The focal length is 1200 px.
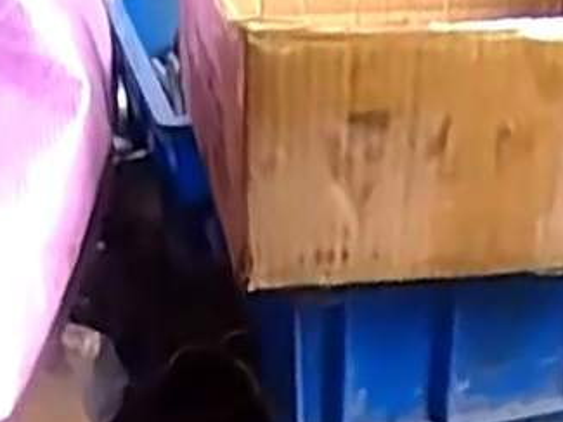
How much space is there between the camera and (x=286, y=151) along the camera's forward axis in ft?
1.92

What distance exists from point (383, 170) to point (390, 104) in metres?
0.04

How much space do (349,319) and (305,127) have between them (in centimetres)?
16.4

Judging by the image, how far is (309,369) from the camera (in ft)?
2.34

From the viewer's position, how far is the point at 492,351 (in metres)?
0.74

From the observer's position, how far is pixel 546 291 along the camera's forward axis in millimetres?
728

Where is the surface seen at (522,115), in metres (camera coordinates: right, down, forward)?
(0.118, -0.047, 0.585)

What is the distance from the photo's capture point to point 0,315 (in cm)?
50.1

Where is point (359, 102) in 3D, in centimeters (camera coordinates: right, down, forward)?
(3.7, -5.1, 56.7)

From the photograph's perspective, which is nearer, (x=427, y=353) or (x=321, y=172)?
(x=321, y=172)

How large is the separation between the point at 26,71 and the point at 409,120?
0.22 m

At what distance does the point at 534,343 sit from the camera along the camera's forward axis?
748 mm

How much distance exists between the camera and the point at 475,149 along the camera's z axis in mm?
592

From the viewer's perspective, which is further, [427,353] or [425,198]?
[427,353]

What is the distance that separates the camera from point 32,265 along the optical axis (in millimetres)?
532

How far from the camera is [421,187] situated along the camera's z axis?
0.60 m

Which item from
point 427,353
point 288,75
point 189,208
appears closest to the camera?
point 288,75

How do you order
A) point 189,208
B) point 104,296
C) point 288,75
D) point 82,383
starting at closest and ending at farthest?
1. point 288,75
2. point 82,383
3. point 189,208
4. point 104,296

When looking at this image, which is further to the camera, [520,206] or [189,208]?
[189,208]

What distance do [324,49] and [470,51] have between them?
2.78 inches

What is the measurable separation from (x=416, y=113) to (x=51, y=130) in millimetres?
191

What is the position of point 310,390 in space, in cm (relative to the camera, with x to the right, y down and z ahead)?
(1.8, 10.6, 71.8)

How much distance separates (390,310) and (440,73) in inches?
7.26
